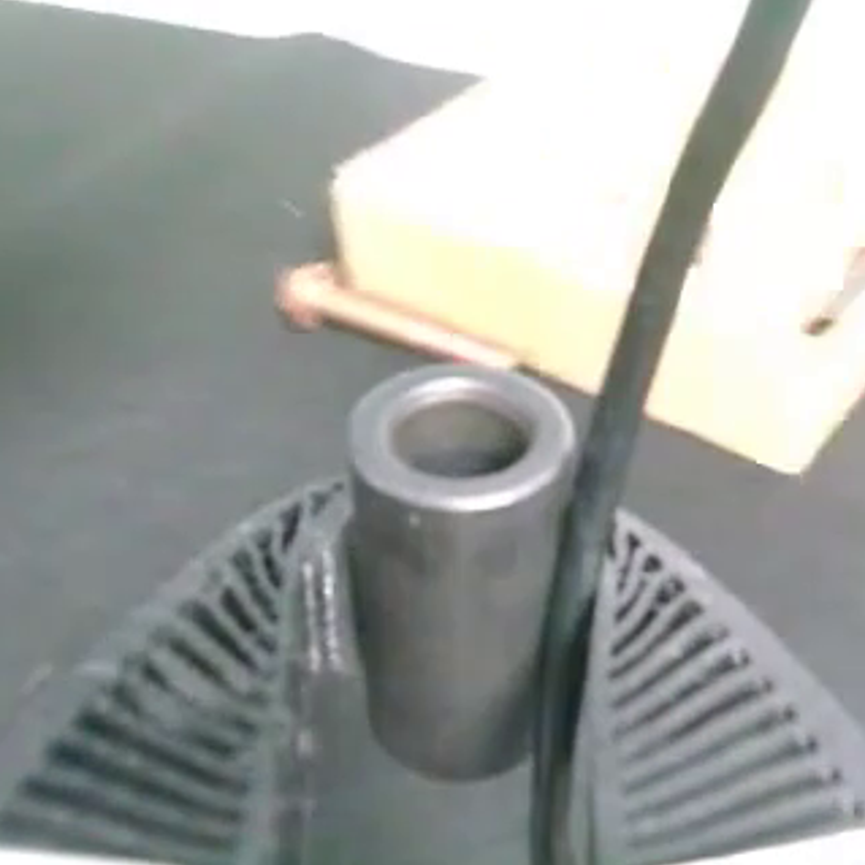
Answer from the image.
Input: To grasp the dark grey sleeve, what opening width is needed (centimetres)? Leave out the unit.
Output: 1.9
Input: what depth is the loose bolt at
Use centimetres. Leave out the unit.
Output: 35.8
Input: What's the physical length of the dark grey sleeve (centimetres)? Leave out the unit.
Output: 4.1
